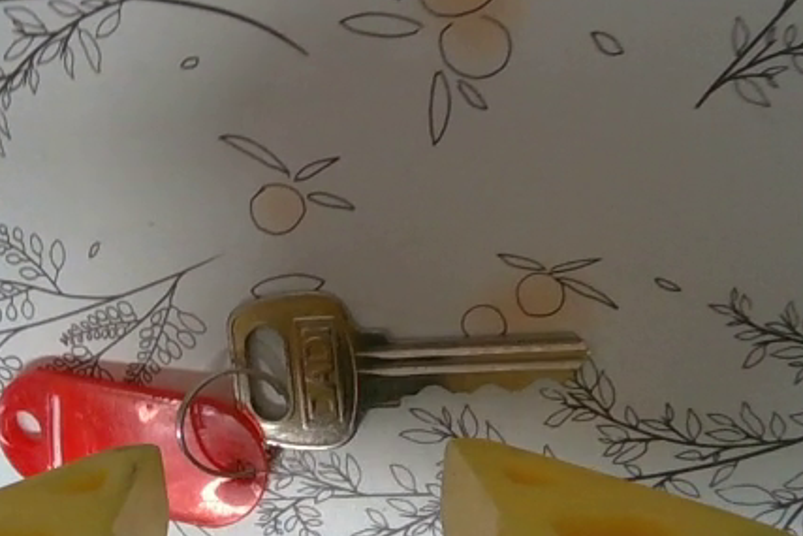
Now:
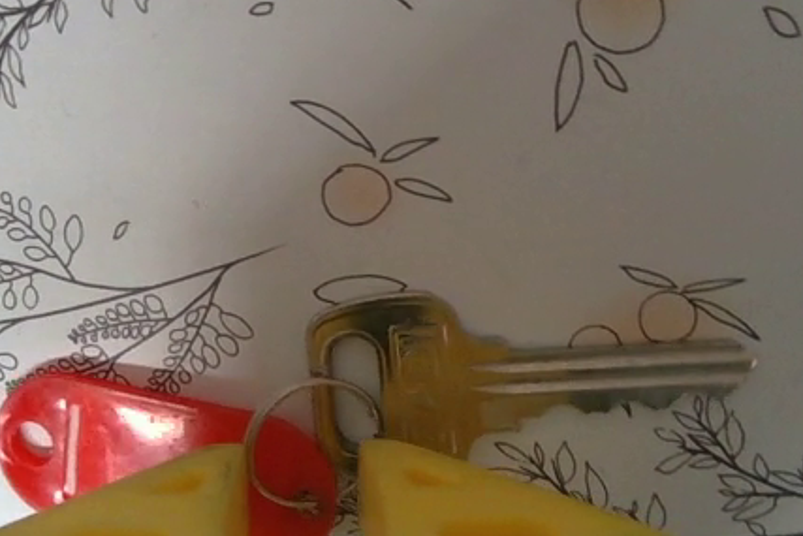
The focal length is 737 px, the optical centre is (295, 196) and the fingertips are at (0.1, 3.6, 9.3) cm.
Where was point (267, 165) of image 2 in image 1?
[205, 189]
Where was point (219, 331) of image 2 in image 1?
[178, 328]
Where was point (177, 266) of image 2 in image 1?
[141, 276]
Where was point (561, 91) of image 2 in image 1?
[433, 112]
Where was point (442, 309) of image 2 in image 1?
[335, 304]
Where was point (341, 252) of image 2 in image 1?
[269, 257]
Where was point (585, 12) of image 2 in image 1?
[447, 46]
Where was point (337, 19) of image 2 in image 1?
[250, 67]
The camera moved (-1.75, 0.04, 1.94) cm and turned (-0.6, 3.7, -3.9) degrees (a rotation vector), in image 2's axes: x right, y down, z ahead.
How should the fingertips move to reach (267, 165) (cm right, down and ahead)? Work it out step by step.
In image 1: (205, 189)
Lens distortion: small
With the camera's turn undone = (205, 189) rotated by (0.6, -3.7, 3.9) degrees = (157, 173)
Shift in x = 157 - 267 = -110 px
Pixels from centre = 157 - 295 = -138 px
Depth = (focal length * move right - pixels from centre * move ahead) / shift = (737 * (-1.75) - (-138) * 1.94) / (-110) = (-1289.75 - (-267.72)) / (-110) = -1022.03 / (-110) = 9.3 cm
Right of the camera = (x - centre x) * depth / focal length = (267 - 295) * 9.3 / 737 = -0.4 cm
Down from the camera = (y - centre y) * depth / focal length = (165 - 196) * 9.3 / 737 = -0.4 cm
Offset = (right, down, depth) - fingertips = (-0.4, -0.4, 9.3) - (0.1, 3.6, 9.3) = (-0.5, -4.0, 0.0) cm
Is that point where the fingertips would close? no
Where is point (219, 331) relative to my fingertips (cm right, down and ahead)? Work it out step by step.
In image 1: (178, 328)
Lens distortion: small
With the camera's turn undone = (178, 328) rotated by (0.6, -3.7, 3.9) degrees = (120, 312)
Shift in x = 120 - 219 = -99 px
Pixels from centre = 120 - 295 = -175 px
Depth = (focal length * move right - pixels from centre * move ahead) / shift = (737 * (-1.75) - (-175) * 1.94) / (-99) = (-1289.75 - (-339.5)) / (-99) = -950.25 / (-99) = 9.6 cm
Right of the camera = (x - centre x) * depth / focal length = (219 - 295) * 9.6 / 737 = -1.0 cm
Down from the camera = (y - centre y) * depth / focal length = (331 - 196) * 9.6 / 737 = 1.8 cm
Offset = (right, down, depth) - fingertips = (-1.0, 1.8, 9.6) - (0.1, 3.6, 9.3) = (-1.1, -1.8, 0.3) cm
Is that point where the fingertips would close? maybe
